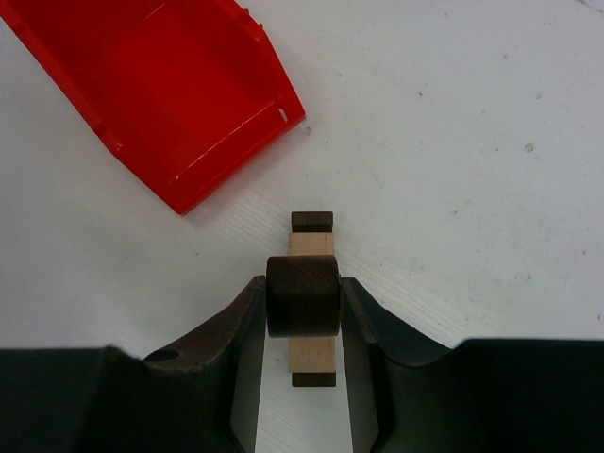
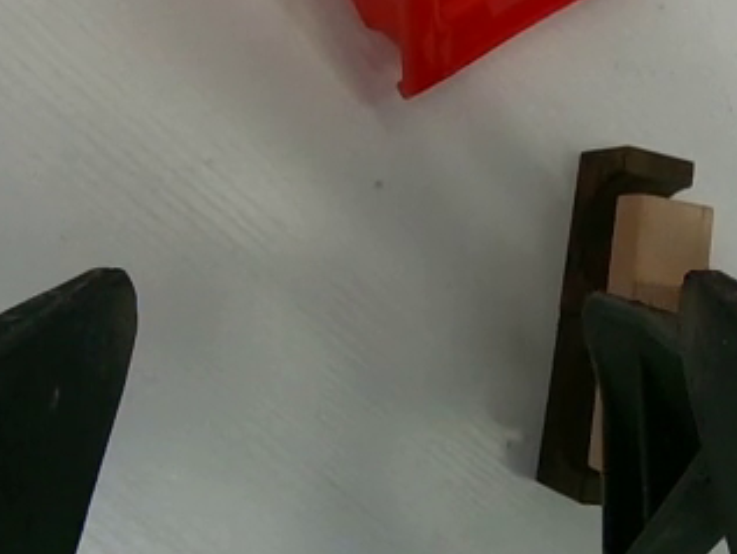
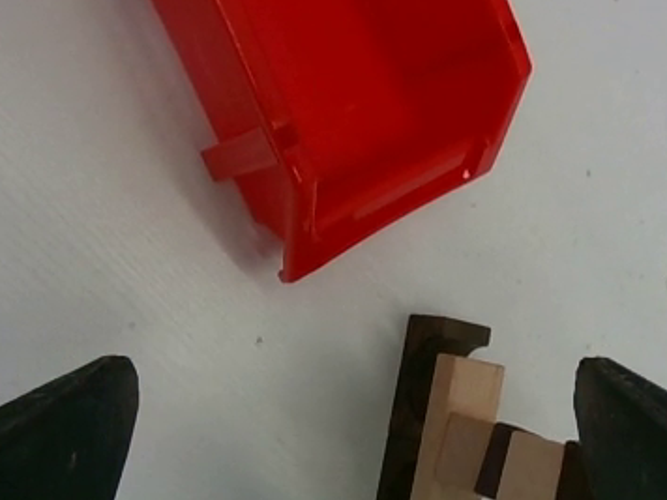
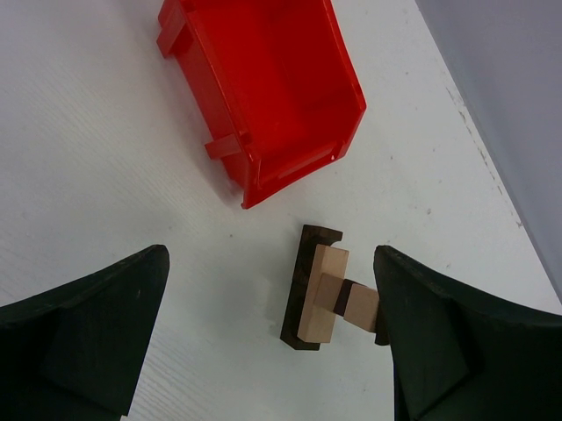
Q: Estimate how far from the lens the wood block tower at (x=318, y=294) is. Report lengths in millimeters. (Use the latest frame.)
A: 316
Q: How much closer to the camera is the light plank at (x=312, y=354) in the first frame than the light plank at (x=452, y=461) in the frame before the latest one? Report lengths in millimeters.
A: 82
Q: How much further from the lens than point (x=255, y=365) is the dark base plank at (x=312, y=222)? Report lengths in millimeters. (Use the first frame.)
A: 153
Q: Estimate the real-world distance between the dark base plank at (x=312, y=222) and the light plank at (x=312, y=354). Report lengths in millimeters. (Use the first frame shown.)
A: 87
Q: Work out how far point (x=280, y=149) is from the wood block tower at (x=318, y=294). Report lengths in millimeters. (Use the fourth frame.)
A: 145
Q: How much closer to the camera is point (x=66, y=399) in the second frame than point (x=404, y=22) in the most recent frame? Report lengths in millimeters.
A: 294
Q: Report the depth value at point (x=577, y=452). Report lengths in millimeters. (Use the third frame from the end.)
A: 311
